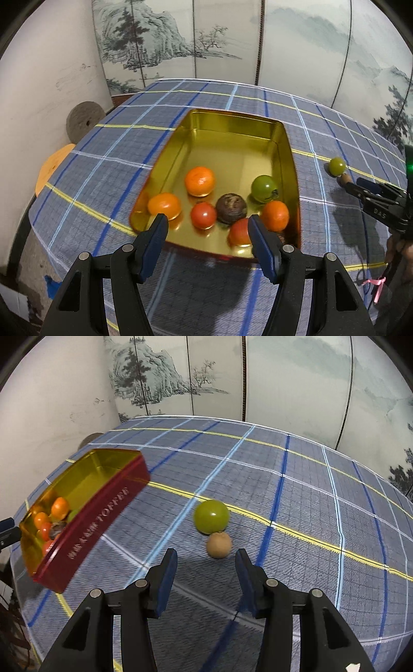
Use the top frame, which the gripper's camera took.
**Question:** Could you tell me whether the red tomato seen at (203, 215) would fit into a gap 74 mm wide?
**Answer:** Yes

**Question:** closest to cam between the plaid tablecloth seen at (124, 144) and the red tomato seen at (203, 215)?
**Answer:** The red tomato

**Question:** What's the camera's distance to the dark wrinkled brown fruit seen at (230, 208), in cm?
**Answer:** 17.7 cm

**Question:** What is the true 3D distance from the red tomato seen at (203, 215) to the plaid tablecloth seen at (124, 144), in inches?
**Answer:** 9.3 in

